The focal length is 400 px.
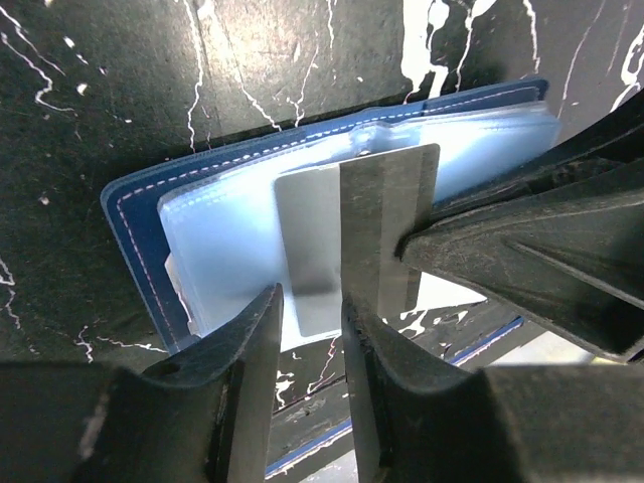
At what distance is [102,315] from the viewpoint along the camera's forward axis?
12.3 cm

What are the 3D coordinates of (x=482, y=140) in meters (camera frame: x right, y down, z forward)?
(0.056, -0.035, 0.131)

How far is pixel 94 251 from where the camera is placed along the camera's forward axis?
0.109m

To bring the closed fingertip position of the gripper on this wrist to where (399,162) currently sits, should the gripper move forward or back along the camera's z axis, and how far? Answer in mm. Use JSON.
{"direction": "back", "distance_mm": 21}

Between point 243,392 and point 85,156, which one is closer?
point 243,392

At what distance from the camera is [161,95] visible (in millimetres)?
94

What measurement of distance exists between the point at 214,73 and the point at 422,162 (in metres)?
0.071

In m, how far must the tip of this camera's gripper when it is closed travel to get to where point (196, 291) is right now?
0.044

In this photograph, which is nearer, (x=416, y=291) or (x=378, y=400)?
(x=378, y=400)

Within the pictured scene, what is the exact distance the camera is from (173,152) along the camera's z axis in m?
0.104

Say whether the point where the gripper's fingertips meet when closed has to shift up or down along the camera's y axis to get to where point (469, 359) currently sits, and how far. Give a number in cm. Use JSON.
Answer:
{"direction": "down", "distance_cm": 7.9}

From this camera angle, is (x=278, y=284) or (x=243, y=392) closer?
(x=243, y=392)

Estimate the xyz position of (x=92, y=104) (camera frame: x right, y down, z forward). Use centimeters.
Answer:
(-5.0, -3.1, 8.8)

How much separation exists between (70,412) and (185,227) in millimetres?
79

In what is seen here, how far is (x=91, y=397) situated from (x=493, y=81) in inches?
6.36

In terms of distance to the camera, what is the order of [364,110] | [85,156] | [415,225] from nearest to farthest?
[85,156]
[364,110]
[415,225]

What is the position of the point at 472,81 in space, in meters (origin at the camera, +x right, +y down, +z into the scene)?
(0.057, -0.059, 0.142)

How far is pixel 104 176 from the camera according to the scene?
0.323 ft

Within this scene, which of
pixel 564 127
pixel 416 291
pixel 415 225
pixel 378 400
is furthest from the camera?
pixel 564 127

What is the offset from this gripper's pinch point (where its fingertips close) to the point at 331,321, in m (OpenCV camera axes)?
(0.009, 0.014, 0.019)

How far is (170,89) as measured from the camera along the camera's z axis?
94mm

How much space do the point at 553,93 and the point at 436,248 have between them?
0.319ft

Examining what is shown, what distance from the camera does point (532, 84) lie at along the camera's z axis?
142 mm

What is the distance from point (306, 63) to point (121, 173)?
5.7 centimetres

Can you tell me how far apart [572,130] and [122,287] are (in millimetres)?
215

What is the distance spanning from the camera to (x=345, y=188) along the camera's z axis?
127 millimetres

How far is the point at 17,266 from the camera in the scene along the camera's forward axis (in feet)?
0.331
